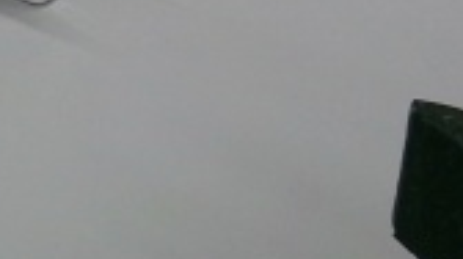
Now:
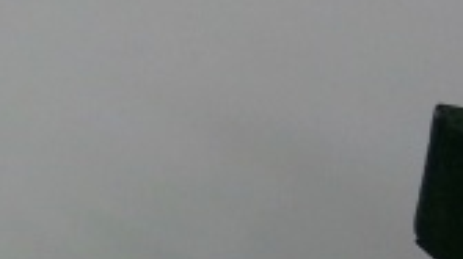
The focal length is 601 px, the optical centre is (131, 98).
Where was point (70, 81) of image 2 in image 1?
[145, 133]
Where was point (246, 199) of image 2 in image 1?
[323, 258]
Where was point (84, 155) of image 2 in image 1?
[161, 208]
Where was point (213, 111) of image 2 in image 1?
[287, 167]
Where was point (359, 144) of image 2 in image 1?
hidden
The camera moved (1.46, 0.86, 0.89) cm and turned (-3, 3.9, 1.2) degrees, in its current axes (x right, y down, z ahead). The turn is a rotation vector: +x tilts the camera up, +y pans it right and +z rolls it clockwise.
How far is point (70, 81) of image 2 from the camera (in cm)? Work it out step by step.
In image 1: (145, 133)
Lens distortion: small
Without the rotation = (145, 133) rotated by (3, -3.9, -1.2) degrees = (104, 102)
Disparity in x = 104 - 70 = 34 px
Pixels from centre = 104 - 131 = -27 px
Depth = (focal length · move right - pixels from centre · move ahead) / disparity = (601 · 1.46 - (-27) · 0.89) / 34 = (877.46 - (-24.03)) / 34 = 901.49 / 34 = 26.5 cm
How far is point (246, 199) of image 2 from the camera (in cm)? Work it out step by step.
In image 1: (323, 258)
Lens distortion: small
Without the rotation = (323, 258) rotated by (3, -3.9, -1.2) degrees = (280, 219)
Disparity in x = 280 - 246 = 34 px
Pixels from centre = 280 - 131 = 149 px
Depth = (focal length · move right - pixels from centre · move ahead) / disparity = (601 · 1.46 - 149 · 0.89) / 34 = (877.46 - 132.61) / 34 = 744.85 / 34 = 21.9 cm
